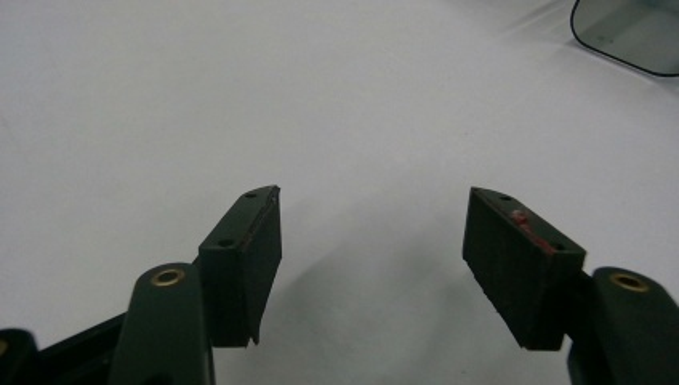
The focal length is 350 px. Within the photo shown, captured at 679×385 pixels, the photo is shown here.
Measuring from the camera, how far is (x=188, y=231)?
144 mm

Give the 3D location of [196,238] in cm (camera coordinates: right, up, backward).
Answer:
(-5.9, -1.9, -14.3)

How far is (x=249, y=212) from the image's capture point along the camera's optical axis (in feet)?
0.267

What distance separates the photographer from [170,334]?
5.1cm

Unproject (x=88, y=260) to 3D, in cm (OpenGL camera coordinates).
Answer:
(-9.8, -2.6, -13.4)

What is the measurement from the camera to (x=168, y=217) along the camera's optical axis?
5.81 inches

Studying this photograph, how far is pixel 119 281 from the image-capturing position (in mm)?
131

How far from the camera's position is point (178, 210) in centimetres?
15.1

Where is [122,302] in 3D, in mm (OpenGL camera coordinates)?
(-80, -40, -126)

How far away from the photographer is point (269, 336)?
12.5 centimetres

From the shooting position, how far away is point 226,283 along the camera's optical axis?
69 millimetres

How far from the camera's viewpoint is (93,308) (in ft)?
0.410

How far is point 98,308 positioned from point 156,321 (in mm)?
96
